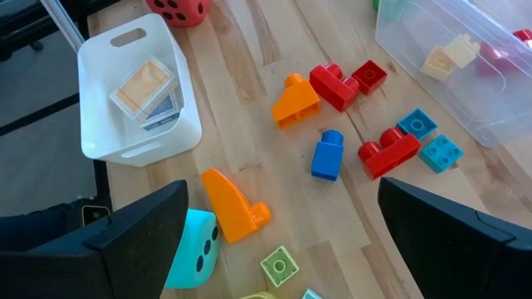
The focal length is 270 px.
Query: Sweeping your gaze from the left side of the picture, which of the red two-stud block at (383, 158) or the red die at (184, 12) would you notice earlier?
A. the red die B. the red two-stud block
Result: A
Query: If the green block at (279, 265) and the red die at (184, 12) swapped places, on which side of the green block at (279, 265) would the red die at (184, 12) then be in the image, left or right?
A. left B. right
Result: B
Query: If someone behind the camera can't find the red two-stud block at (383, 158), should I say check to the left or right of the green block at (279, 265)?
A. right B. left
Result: A
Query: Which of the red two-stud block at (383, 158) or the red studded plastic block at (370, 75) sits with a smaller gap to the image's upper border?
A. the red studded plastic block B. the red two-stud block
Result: A
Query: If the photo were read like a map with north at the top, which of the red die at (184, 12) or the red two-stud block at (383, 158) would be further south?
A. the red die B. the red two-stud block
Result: B
